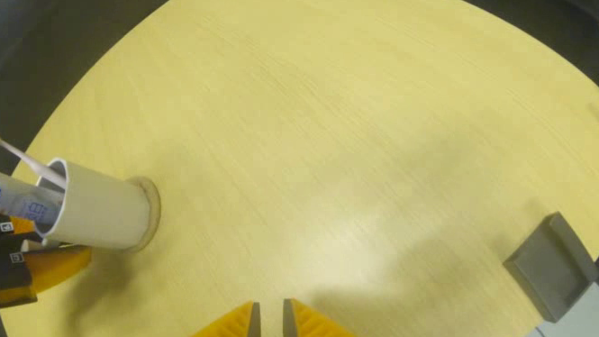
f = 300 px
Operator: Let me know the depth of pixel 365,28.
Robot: around 28.9 cm
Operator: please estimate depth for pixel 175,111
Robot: around 32.4 cm
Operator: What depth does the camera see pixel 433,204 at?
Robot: around 20.1 cm
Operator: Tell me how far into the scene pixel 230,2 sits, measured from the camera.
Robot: around 40.1 cm
